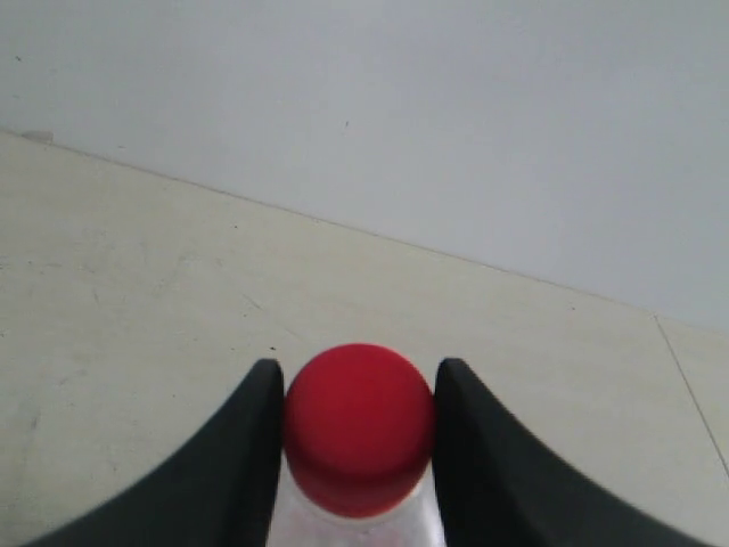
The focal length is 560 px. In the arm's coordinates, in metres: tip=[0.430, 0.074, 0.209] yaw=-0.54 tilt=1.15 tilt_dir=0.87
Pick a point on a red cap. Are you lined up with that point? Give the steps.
Red cap: pixel (359, 427)
Where the gripper would land if lowered straight down: (360, 399)
Gap right in the image: about -0.004 m
Gap up in the image: about -0.012 m
Image right, in the arm's axes = (cos(yaw), sin(yaw)) = (cos(-0.54), sin(-0.54)) = (0.858, -0.514)
Image up, in the arm's axes = (-sin(yaw), cos(yaw)) = (0.514, 0.858)
Move = gap right * image right + gap up * image up = -0.004 * (0.858, -0.514) + (-0.012) * (0.514, 0.858) = (-0.010, -0.008) m
Goal = tip + move = (0.430, 0.074) + (-0.010, -0.008) = (0.420, 0.066) m
Length of the move = sqrt((-0.010)^2 + (-0.008)^2) = 0.013 m
Lined up (within 0.02 m)? 0.013 < 0.02, so yes
